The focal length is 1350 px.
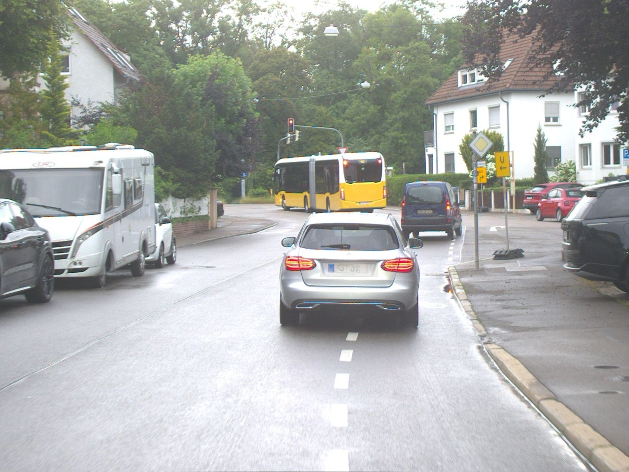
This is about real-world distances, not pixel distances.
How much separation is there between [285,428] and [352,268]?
6545mm

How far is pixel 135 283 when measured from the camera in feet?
81.9

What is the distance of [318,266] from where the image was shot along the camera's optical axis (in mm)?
15987

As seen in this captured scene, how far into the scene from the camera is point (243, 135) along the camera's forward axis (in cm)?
5697

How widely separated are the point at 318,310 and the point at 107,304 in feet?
17.5

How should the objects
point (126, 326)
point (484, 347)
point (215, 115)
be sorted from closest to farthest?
1. point (484, 347)
2. point (126, 326)
3. point (215, 115)

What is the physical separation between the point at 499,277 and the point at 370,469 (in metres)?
18.3

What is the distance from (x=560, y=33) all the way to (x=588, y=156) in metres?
59.2

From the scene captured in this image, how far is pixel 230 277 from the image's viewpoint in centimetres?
2637

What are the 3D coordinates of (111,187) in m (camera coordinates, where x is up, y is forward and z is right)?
(0.94, 25.98, -3.92)

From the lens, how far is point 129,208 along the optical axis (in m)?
25.4

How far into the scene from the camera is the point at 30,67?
43.4m

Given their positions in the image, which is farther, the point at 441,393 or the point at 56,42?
the point at 56,42

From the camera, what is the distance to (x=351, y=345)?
51.3 ft

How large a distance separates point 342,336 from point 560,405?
5.90 meters

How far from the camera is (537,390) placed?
36.5 ft

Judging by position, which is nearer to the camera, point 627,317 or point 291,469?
point 291,469

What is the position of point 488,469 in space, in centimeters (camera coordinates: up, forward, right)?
(-139, 812, 105)

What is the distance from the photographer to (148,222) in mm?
27418

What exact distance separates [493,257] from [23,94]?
2198 cm

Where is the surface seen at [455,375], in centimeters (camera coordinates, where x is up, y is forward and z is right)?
(-130, 1267, 132)

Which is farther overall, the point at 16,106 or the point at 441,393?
the point at 16,106

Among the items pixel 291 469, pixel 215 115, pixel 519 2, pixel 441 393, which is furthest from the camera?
pixel 215 115
